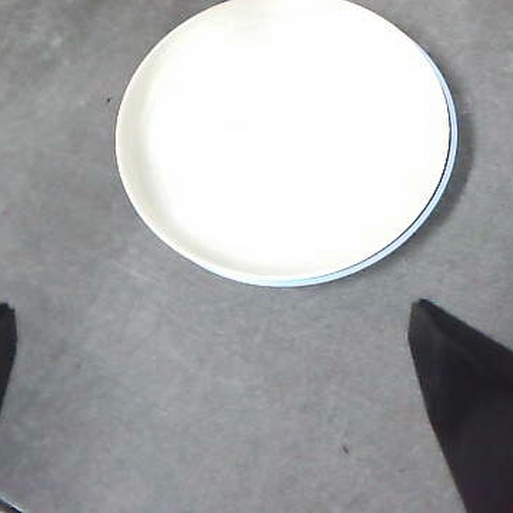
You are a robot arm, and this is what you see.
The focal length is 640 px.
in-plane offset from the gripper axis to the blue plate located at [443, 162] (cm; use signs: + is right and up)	[+13.2, -5.9]
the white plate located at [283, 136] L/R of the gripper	right
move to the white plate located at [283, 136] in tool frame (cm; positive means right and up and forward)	[+4.6, -6.1, +29.8]
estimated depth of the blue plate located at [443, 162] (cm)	37.2
